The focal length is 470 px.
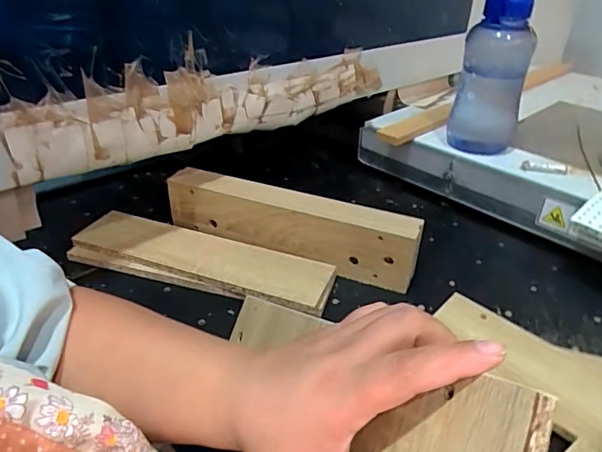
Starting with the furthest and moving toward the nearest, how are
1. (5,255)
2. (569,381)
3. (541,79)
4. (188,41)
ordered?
(541,79) > (188,41) > (569,381) > (5,255)

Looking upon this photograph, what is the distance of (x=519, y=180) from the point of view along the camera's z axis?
2.322ft

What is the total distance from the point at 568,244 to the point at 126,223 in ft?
2.178

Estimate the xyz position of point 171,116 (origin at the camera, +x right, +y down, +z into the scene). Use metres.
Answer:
(-0.167, -0.142, 0.608)

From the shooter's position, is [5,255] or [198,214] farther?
[198,214]

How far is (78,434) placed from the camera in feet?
0.774

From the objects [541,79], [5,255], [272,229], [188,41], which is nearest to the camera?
[5,255]

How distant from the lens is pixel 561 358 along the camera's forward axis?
0.505 meters

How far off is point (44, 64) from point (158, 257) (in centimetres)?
27.6

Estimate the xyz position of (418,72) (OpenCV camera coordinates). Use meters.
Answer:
(0.240, -0.312, 0.955)

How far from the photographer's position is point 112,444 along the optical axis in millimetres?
244

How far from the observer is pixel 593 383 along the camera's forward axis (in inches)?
18.87

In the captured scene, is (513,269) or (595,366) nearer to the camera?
(595,366)

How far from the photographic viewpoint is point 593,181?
709 mm

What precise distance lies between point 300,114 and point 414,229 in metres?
0.297

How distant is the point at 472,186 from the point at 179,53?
1.638ft

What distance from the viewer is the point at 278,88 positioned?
730 mm

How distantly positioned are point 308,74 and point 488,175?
0.332m

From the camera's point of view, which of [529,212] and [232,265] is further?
[529,212]

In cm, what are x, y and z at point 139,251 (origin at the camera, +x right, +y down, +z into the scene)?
(-22.6, 3.5, 65.5)

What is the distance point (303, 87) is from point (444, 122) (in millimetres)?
285

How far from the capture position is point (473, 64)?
2.508 feet

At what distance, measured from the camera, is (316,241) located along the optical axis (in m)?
0.647
